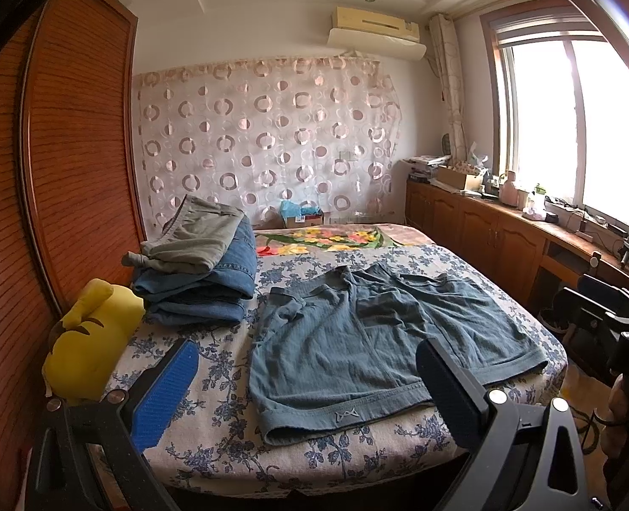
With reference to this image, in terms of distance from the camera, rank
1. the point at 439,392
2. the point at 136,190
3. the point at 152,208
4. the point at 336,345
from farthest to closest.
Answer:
the point at 152,208 → the point at 136,190 → the point at 336,345 → the point at 439,392

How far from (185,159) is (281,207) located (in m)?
0.904

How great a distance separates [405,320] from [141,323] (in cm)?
41.5

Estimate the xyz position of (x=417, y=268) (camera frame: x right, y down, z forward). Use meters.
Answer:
(0.218, 0.026, 0.522)

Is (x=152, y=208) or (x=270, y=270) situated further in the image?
(x=152, y=208)

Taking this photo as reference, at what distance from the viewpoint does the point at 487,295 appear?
0.403 metres

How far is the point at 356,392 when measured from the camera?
0.242 meters

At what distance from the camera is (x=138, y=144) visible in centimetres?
168.8

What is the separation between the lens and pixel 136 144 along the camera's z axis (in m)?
1.681

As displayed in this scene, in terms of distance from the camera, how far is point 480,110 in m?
1.561

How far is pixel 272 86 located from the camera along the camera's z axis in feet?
5.733

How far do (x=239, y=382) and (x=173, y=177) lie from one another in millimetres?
2085

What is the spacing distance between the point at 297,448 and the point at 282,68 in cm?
227.1

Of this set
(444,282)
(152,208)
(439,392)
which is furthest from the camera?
(152,208)

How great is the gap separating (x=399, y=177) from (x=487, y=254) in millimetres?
1114

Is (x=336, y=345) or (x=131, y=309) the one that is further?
(x=131, y=309)

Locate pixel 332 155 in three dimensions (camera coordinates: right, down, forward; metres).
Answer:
(0.150, -0.831, 2.058)

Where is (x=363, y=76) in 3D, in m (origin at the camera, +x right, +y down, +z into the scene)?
(0.427, -1.523, 1.823)

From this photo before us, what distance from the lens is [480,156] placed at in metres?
1.679

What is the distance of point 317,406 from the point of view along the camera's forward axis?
228 millimetres

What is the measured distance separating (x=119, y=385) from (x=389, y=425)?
31.8 cm

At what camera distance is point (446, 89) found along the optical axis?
170.6 centimetres

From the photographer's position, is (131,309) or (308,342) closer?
(308,342)
